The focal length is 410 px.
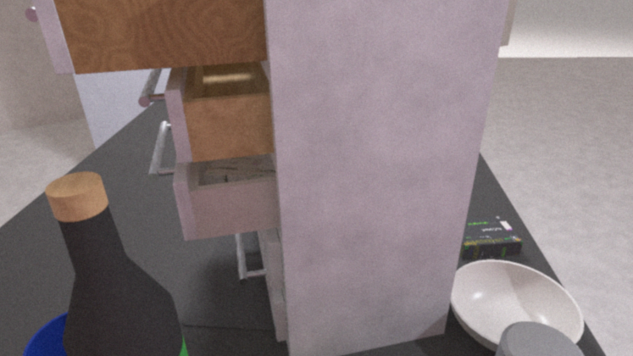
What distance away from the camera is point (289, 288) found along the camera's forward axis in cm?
41.9

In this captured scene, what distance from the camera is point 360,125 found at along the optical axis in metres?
0.348

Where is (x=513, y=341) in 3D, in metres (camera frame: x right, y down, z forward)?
(0.169, 0.140, 0.358)

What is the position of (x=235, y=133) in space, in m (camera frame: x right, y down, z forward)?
(-0.069, -0.038, 0.352)

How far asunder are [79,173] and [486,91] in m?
0.322

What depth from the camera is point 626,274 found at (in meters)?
1.663

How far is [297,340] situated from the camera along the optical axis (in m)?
0.458

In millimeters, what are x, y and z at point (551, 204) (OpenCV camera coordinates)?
(1189, 135, 2102)

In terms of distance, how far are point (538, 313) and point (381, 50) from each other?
16.25 inches

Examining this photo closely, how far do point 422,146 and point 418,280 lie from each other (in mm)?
165

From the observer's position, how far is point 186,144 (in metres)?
0.345

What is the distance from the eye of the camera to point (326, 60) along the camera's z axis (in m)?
0.315

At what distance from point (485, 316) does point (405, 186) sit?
25.7 centimetres

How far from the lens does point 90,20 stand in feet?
0.943

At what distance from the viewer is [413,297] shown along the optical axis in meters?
0.469

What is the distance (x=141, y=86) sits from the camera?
2124mm

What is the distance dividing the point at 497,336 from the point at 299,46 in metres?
0.421
